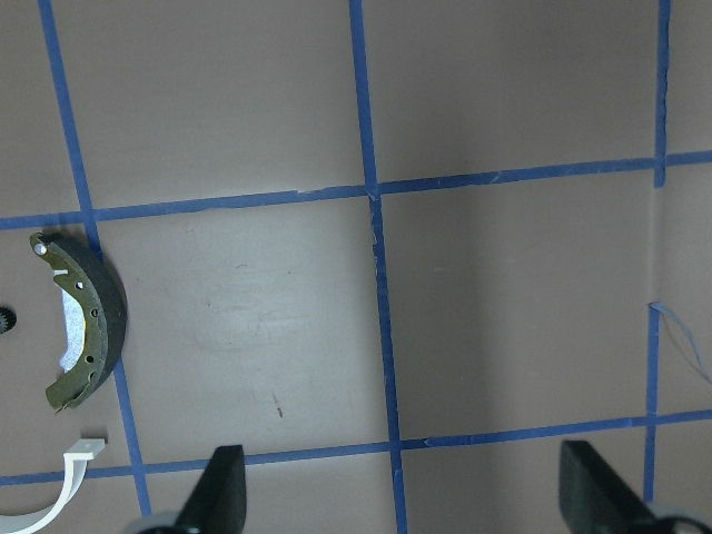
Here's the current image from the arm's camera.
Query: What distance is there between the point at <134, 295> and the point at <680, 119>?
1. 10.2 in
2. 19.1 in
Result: 2
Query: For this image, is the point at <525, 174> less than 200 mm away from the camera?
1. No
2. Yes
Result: 1
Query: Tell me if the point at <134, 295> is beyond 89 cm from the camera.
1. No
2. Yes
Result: 1
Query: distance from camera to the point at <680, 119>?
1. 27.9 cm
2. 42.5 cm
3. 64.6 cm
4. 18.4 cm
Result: 2
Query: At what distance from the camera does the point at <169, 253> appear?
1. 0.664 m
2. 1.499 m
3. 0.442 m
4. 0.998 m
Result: 3
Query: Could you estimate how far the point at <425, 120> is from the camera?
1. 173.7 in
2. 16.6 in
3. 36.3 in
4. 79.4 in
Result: 2
